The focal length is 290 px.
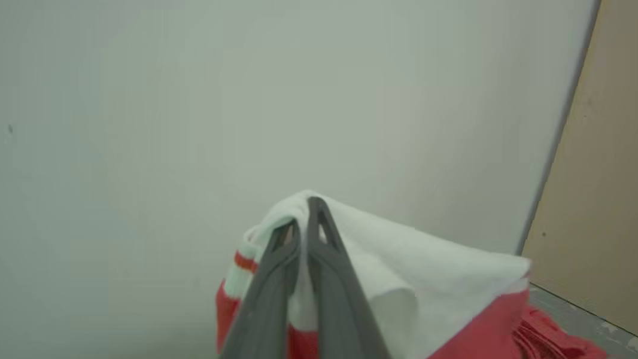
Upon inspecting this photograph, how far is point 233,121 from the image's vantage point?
43.1cm

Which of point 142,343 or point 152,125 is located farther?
point 142,343

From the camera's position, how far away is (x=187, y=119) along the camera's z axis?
393 millimetres

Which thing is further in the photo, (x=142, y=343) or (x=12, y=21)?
(x=142, y=343)

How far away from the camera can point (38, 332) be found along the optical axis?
335 mm

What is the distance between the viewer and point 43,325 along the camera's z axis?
33.8 centimetres

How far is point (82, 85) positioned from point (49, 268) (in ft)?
0.77

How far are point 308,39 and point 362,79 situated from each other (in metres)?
0.13

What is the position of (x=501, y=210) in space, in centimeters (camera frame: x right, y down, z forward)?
(62.3, 10.9, 100.9)

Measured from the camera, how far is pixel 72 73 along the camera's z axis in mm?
310

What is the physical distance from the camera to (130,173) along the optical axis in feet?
1.20

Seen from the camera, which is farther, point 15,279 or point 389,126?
point 389,126

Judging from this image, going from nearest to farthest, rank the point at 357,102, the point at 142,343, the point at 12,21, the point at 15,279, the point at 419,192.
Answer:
the point at 12,21, the point at 15,279, the point at 142,343, the point at 357,102, the point at 419,192

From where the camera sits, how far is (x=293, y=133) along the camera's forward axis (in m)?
0.49

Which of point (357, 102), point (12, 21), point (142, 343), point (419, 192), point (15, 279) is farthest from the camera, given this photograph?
point (419, 192)

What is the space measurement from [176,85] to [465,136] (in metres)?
0.71

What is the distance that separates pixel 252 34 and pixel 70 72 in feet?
0.77

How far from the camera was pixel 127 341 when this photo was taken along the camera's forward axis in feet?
1.33

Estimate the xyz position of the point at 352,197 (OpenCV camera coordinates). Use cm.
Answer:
(7.0, 3.8, 60.7)

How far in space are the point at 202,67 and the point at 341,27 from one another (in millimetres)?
248

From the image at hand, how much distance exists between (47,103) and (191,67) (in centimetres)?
17.0

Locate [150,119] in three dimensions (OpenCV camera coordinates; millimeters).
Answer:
(-220, -79, 366)

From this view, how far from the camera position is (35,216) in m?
0.31
